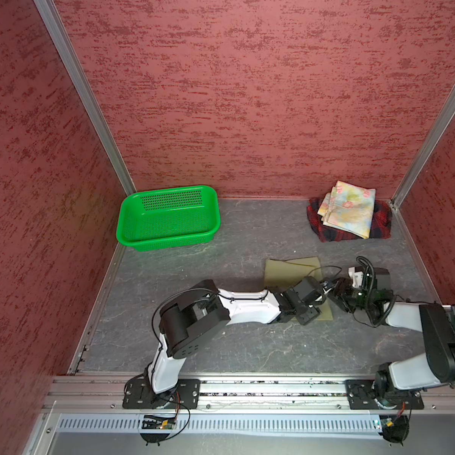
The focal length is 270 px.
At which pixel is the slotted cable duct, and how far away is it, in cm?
(370, 423), 71.8 cm
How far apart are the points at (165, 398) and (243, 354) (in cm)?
24.9
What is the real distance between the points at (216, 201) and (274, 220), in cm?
25.7
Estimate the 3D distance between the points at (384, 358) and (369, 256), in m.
0.369
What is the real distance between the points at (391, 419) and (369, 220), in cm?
63.9
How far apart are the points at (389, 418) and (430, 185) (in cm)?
81.1
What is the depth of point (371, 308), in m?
0.723
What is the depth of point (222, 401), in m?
0.745
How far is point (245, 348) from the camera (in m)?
0.833
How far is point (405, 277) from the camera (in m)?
1.003
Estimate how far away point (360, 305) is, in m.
0.813
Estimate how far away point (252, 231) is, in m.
1.132
